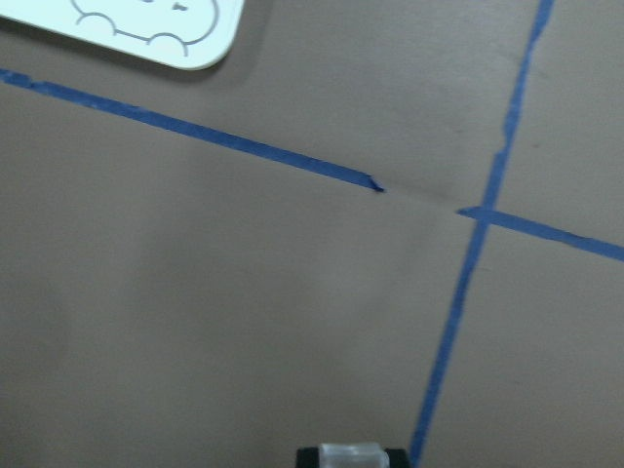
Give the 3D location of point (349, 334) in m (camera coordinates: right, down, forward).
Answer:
(0.027, 0.075, 0.329)

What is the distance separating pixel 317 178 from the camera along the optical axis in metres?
0.33

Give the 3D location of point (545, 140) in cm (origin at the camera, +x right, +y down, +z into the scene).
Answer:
(16.5, -6.5, 32.0)

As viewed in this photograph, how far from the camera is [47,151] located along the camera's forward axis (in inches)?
13.15

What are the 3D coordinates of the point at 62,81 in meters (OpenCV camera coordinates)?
(-0.185, -0.112, 0.333)

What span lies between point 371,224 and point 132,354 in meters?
0.20

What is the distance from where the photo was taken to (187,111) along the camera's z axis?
0.33 meters

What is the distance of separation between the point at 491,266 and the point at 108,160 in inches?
11.42

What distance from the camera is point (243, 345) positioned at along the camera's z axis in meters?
0.33

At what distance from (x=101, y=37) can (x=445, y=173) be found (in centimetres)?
26.7

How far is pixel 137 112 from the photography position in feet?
1.09

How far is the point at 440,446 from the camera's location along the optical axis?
328 mm

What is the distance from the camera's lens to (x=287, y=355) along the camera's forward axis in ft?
1.09

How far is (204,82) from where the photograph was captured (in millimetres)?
329

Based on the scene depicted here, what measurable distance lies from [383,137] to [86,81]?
22.2cm

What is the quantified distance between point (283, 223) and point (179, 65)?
0.440 feet

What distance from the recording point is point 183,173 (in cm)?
33.1

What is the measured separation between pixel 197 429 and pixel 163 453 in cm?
3.2
